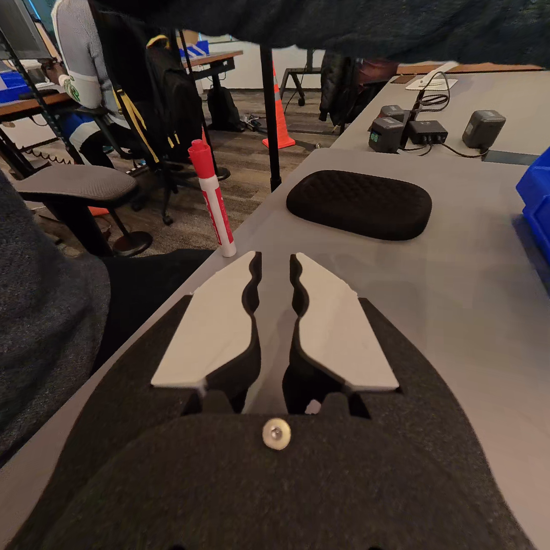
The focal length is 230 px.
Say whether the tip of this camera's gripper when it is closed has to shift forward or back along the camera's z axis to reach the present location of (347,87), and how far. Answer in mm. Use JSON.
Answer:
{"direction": "forward", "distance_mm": 1462}

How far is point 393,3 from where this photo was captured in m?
0.16

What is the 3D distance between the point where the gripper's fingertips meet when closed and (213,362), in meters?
0.09

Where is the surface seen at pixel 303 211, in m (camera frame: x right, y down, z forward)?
(0.038, -0.085, 0.311)

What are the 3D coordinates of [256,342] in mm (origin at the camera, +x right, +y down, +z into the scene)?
(-6, 22, 74)

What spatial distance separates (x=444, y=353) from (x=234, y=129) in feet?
11.76

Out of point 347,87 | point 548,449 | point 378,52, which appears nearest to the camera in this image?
point 548,449

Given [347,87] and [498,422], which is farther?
[347,87]

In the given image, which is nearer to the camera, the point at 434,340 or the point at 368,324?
the point at 368,324

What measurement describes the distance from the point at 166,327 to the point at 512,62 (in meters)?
0.31

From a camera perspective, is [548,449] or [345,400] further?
[548,449]

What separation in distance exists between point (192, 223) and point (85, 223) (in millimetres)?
1338

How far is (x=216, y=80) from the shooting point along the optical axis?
2752mm

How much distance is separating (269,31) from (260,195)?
1.71 metres

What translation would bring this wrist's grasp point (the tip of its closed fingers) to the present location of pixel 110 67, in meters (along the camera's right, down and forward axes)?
(-0.734, -0.910, 0.883)

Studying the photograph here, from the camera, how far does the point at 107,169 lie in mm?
364

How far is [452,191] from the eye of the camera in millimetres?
333

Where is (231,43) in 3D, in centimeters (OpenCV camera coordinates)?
(-81.1, -436.5, 434.3)

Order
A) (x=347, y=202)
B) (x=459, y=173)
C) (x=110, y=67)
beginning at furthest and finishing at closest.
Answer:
(x=110, y=67) > (x=459, y=173) > (x=347, y=202)

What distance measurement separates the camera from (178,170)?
2.30m

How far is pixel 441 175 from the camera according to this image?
36.9 cm

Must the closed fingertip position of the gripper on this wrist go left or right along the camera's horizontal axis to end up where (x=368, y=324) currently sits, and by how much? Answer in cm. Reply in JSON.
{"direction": "right", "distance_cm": 3.2}

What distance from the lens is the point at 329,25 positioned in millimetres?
177

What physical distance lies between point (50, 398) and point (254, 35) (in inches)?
13.60

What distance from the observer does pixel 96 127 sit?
1.31m

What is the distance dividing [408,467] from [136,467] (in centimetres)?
5.2

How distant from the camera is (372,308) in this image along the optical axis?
0.290 feet
